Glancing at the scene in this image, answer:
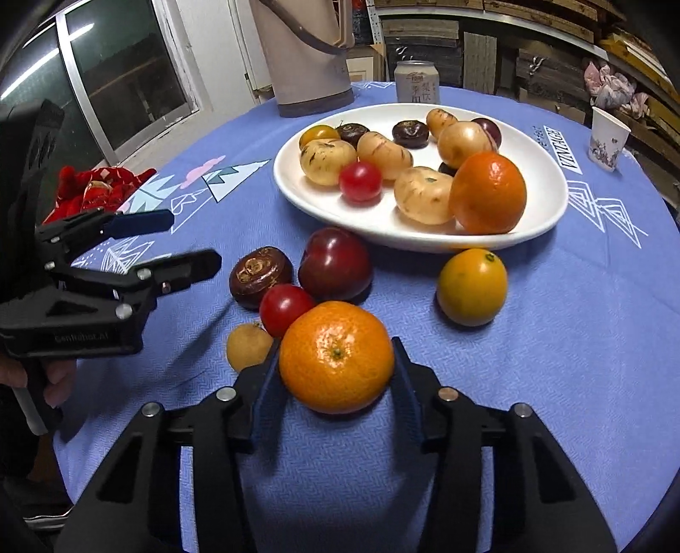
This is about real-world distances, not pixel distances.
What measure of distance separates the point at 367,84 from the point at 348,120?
0.36 metres

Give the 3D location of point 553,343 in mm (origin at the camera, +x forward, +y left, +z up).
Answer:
(106, -123, -36)

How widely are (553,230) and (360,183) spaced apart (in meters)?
0.16

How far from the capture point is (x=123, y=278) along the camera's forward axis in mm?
87

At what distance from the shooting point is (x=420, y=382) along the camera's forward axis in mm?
85

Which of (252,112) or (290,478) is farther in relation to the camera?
(252,112)

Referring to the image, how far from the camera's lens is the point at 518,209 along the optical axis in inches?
4.09

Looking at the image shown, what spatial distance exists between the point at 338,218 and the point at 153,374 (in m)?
0.16

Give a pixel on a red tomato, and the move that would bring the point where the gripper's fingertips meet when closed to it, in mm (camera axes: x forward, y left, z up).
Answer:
[285,309], offset (-5, 25, 23)

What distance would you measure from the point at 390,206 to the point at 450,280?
8.7 cm

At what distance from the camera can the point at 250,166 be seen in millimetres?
299

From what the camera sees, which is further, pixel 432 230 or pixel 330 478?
pixel 432 230

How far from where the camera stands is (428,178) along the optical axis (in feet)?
0.49

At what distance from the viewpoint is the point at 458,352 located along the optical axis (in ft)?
0.39

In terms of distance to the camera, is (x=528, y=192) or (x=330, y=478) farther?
(x=528, y=192)

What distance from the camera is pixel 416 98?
0.29 m

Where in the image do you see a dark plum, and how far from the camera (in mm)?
(335, 264), 127 mm

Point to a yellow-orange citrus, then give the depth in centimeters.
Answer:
[472,287], 10.8 centimeters

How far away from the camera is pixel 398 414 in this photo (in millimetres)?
107

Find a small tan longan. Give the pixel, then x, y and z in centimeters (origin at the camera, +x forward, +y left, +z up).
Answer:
[247, 346], at (11.8, 4.2, -3.2)

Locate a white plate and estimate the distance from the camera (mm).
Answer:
[548,187], 151 mm

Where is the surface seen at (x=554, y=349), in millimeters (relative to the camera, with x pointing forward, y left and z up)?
(104, -122, -39)

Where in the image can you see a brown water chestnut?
(260,277)
